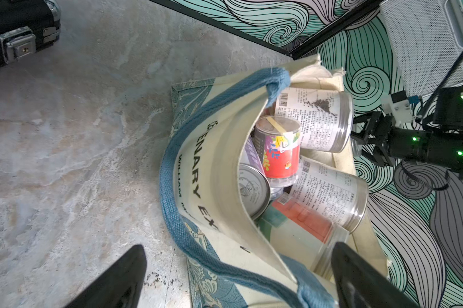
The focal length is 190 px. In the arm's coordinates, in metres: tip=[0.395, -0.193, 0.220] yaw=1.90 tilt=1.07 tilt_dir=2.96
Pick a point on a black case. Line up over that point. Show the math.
Black case: pixel (12, 10)
Going straight down, the gripper lands at: (126, 236)
Error right in the image: about -0.146 m
Error up in the image: about 0.180 m
Image right, in the arm's axes = (cos(yaw), sin(yaw)) = (cos(1.90), sin(1.90)) = (-0.323, 0.946)
Image up, in the arm's axes = (-sin(yaw), cos(yaw)) = (-0.946, -0.323)
Move = error right * image right + error up * image up = -0.146 * (-0.323, 0.946) + 0.180 * (-0.946, -0.323) = (-0.123, -0.196) m
Target = tip + move = (0.395, -0.193) + (-0.123, -0.196) = (0.272, -0.389) m
Distance to move = sqrt((-0.123)^2 + (-0.196)^2) = 0.231 m
Lined up before the move (within 0.02 m)? 0.231 >= 0.02, so no
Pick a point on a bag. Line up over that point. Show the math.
Bag: pixel (239, 271)
Going straight down, the gripper lands at: (126, 236)
Error right in the image: about 0.054 m
Error up in the image: about -0.023 m
Image right, in the arm's axes = (cos(yaw), sin(yaw)) = (cos(1.90), sin(1.90)) = (-0.323, 0.946)
Image up, in the arm's axes = (-sin(yaw), cos(yaw)) = (-0.946, -0.323)
Move = error right * image right + error up * image up = 0.054 * (-0.323, 0.946) + (-0.023) * (-0.946, -0.323) = (0.004, 0.059) m
Target = tip + move = (0.395, -0.193) + (0.004, 0.059) = (0.399, -0.134) m
Distance to move = sqrt(0.004^2 + 0.059^2) = 0.059 m
Lined up before the move (within 0.02 m)? 0.059 >= 0.02, so no
